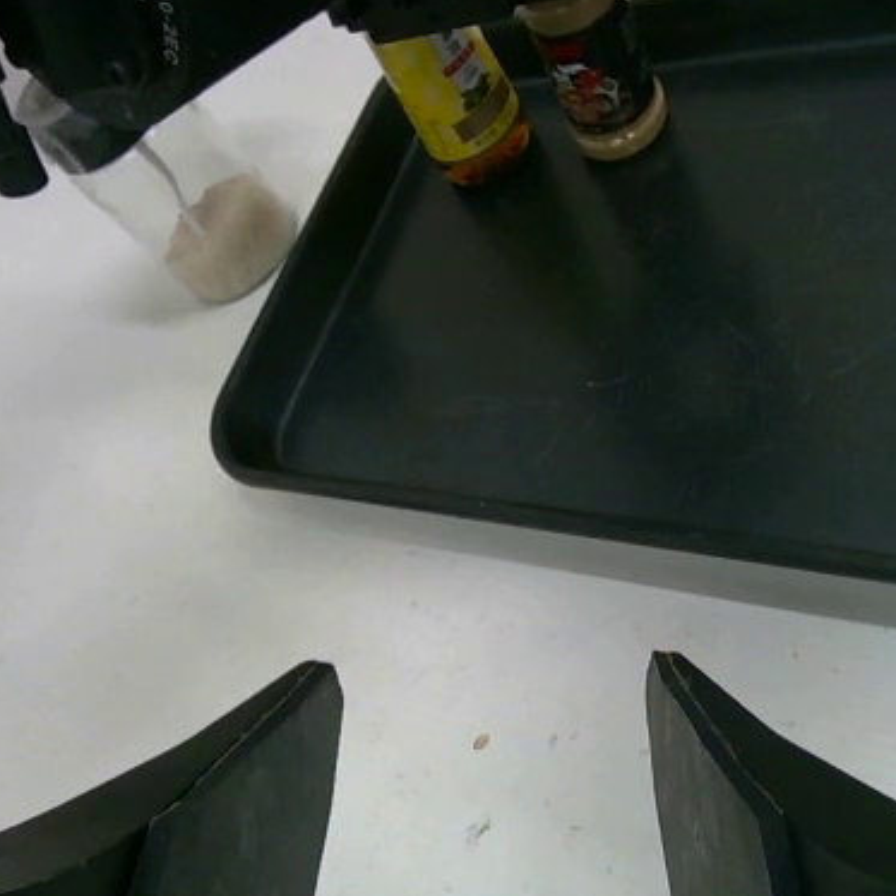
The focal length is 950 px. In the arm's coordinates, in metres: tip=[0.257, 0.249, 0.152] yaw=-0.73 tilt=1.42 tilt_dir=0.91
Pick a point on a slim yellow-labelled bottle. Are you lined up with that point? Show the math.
Slim yellow-labelled bottle: pixel (448, 78)
Spot straight below the gripper: (714, 853)
Offset right in the image ~ -0.055 m
Offset up in the image ~ 0.285 m
Image right, in the arm's axes = (cos(yaw), sin(yaw)) = (cos(-0.73), sin(-0.73)) = (0.745, -0.667)
Image up, in the arm's axes = (-sin(yaw), cos(yaw)) = (0.667, 0.745)
Move = offset right * image right + offset up * image up = -0.055 * (0.745, -0.667) + 0.285 * (0.667, 0.745) = (0.149, 0.249) m
Target = tip + move = (0.257, 0.249) + (0.149, 0.249) = (0.406, 0.498) m
Distance to move = sqrt(0.149**2 + 0.249**2) = 0.290 m
Lined up (within 0.02 m)? 0.290 >= 0.02, so no
